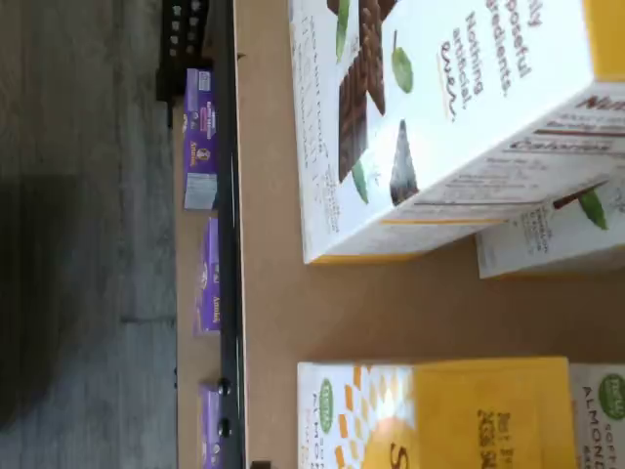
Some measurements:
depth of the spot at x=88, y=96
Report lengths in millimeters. 1023 mm
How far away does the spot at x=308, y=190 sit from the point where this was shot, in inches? 10.7 in
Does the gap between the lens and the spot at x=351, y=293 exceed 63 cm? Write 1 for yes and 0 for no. 0
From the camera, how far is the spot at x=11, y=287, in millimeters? 933 mm
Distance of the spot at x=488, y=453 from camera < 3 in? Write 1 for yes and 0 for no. 0
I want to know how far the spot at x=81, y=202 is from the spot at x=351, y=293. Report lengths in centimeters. 81.7 cm
